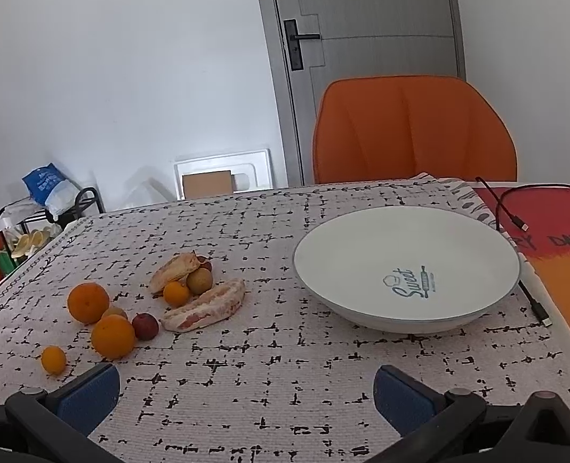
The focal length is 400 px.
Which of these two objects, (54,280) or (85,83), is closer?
(54,280)

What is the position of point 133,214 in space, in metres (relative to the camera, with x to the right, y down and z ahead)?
(-0.256, -0.032, 0.645)

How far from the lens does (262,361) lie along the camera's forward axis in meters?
0.290

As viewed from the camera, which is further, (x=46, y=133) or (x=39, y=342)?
(x=46, y=133)

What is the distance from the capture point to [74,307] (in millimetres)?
347

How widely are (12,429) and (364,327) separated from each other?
10.97 inches

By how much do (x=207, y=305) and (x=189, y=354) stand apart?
49 millimetres

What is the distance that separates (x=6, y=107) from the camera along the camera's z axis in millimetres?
1767

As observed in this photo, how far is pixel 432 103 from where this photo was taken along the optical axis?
849mm

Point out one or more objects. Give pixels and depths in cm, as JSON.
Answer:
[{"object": "white bowl", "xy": [406, 265], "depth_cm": 38.1}]

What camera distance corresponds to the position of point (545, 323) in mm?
272

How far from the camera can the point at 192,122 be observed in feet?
5.913

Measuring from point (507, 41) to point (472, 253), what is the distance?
4.028 feet

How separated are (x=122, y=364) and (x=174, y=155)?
5.571ft

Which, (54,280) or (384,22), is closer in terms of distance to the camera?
(54,280)

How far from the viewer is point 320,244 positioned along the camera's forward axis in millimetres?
390

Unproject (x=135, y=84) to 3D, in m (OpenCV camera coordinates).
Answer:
(-0.701, -0.724, 1.737)

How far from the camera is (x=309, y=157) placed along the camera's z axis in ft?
6.005
